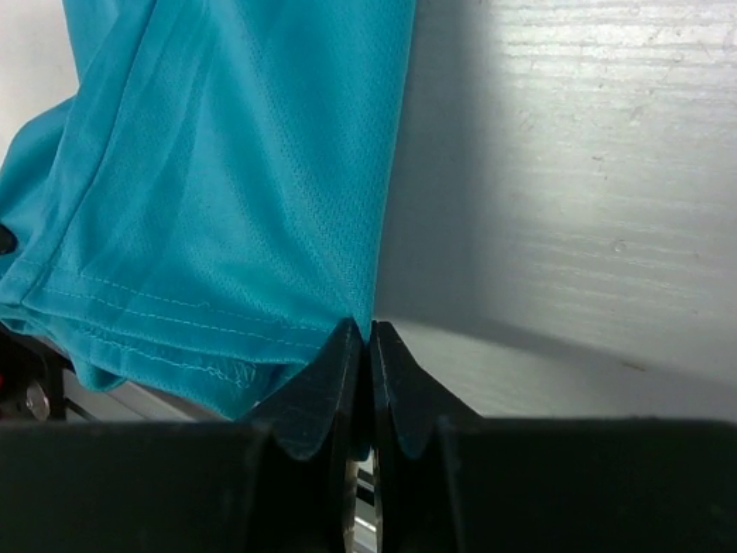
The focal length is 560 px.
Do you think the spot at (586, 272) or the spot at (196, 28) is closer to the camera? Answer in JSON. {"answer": "spot at (586, 272)"}
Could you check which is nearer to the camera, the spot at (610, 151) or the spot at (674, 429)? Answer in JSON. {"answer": "spot at (674, 429)"}
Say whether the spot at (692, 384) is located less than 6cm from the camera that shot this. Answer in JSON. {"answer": false}
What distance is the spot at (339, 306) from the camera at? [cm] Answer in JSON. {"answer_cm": 15.3}
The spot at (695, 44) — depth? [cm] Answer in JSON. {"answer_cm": 12.7}
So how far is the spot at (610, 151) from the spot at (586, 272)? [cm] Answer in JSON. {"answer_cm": 3.3}
